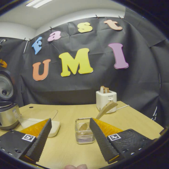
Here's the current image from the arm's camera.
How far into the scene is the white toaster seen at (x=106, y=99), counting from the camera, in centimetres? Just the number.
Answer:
51.9
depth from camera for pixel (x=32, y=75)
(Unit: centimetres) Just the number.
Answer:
95.4
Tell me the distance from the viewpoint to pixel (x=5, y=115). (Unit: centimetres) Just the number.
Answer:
18.7
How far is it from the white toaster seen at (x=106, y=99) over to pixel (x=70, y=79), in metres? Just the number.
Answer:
0.452
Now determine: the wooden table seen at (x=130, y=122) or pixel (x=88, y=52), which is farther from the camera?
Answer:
pixel (x=88, y=52)
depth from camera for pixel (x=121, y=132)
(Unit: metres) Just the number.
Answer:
0.074
